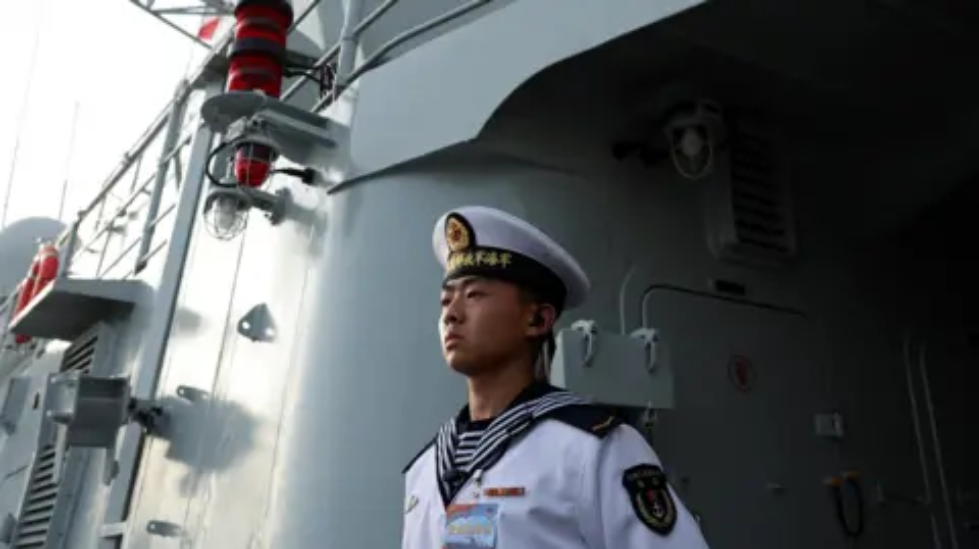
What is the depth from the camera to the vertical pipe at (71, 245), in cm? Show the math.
Edges: (72, 223), (72, 273)
Actual size parallel to the image plane ≈ 29.2 cm
Size in the image = 273 - 223 = 50 px
Focal length ≈ 930 px
Distance = focal length × actual size / size in the image = 930 × 29.2 / 50 = 543.1 cm
